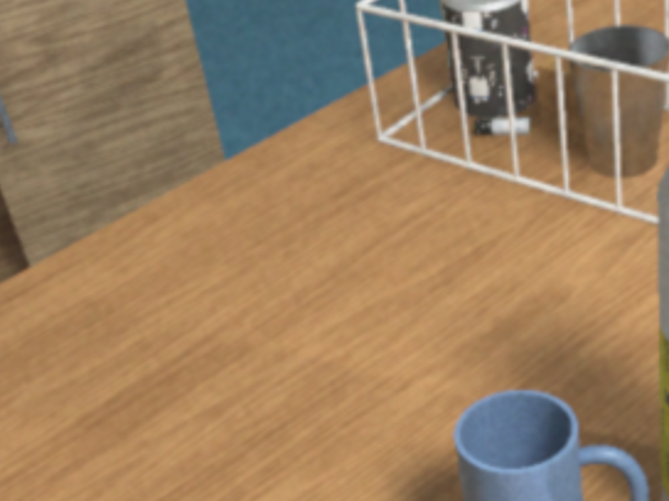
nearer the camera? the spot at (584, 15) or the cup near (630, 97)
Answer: The cup near (630, 97).
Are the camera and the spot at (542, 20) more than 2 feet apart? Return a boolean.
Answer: True
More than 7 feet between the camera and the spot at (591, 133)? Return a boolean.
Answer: False
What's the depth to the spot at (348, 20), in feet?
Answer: 9.7 feet.
